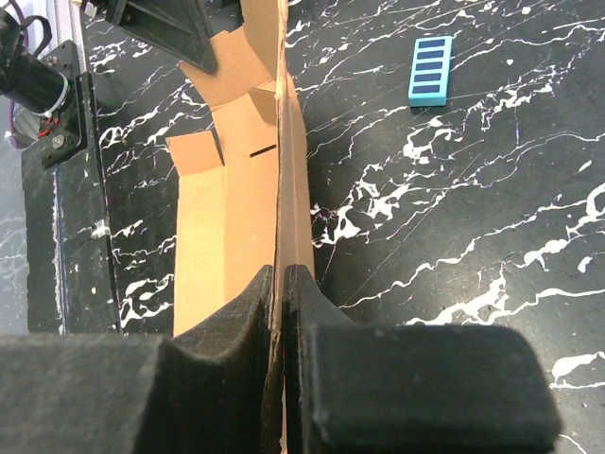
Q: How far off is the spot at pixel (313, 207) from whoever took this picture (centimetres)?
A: 32.1
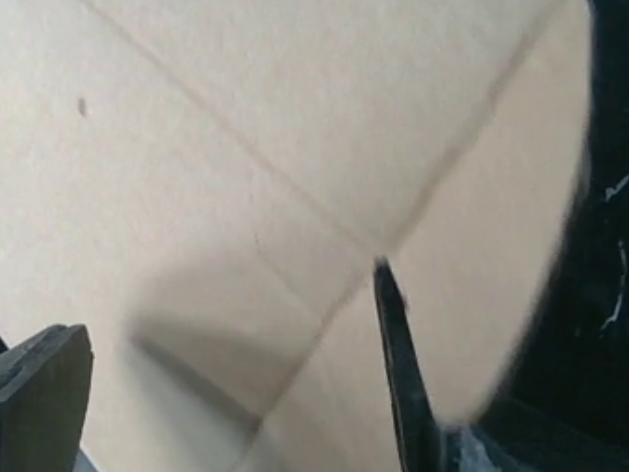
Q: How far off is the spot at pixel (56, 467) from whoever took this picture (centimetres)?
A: 12.6
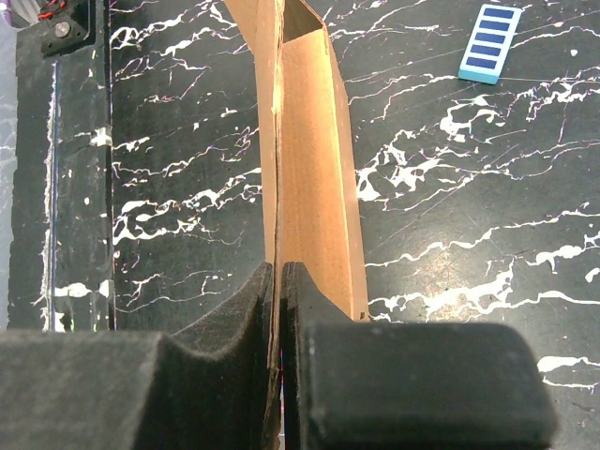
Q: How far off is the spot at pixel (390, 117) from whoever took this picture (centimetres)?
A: 30.2
